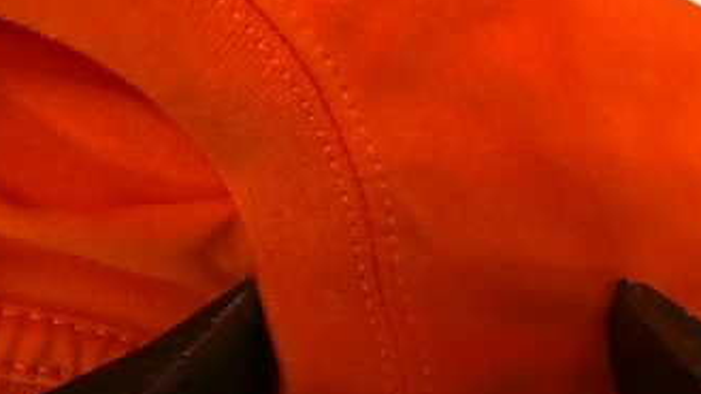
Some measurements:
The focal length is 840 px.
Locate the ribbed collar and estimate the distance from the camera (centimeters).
(299, 124), 11.3 centimeters

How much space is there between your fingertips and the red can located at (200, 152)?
This image doesn't seem to have a red can in it.

